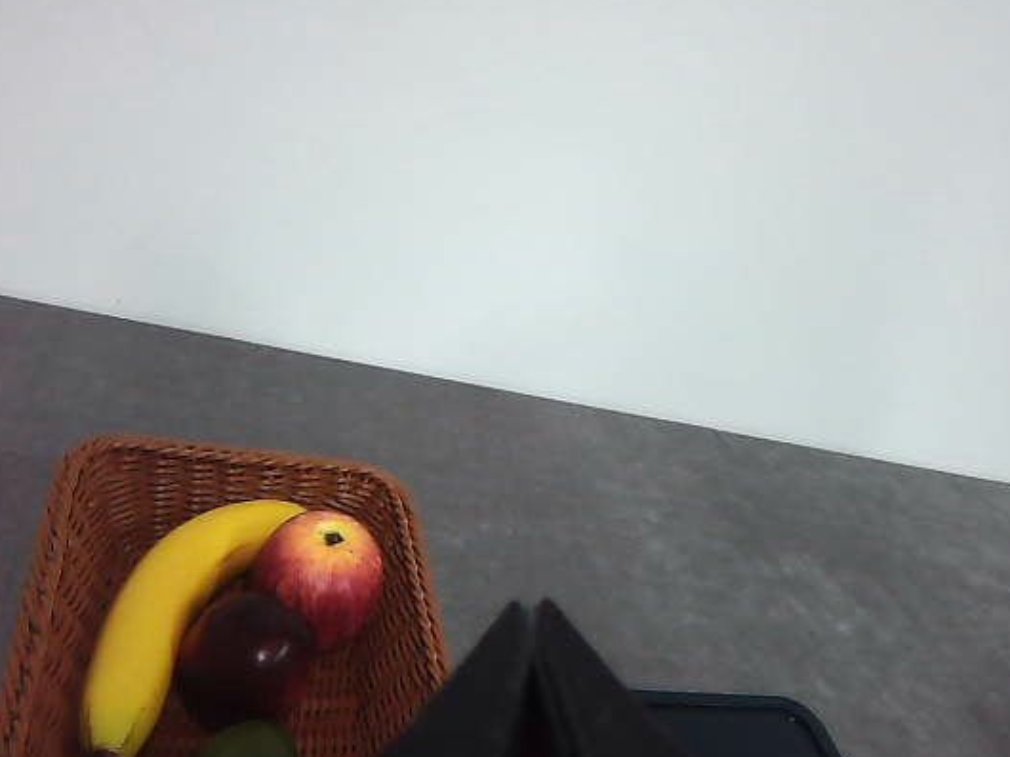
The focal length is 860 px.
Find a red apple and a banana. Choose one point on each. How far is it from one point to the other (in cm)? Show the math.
Red apple: pixel (323, 574), depth ≈ 45.4 cm
Banana: pixel (157, 611), depth ≈ 42.5 cm
Gap in the image plane ≈ 7.5 cm
Depth gap = 45.4 − 42.5 = 2.9 cm
Total distance = √(gap in the image plane² + depth gap²) = √(7.5² + 2.9²) = 8.0 cm
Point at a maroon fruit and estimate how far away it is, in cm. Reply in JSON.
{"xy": [242, 654], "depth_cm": 40.8}
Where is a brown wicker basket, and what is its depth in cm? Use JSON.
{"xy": [387, 590], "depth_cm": 50.5}
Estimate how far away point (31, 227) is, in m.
0.650
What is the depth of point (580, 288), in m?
0.801
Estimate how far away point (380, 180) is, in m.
0.693
